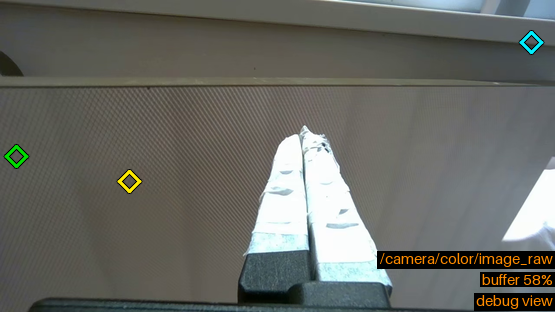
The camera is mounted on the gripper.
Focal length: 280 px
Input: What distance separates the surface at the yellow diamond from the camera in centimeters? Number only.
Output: 20.8
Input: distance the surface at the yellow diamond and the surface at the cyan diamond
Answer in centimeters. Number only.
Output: 32.1
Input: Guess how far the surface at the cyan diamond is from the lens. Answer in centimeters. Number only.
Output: 20.7
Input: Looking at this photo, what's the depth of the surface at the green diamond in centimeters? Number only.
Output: 18.7
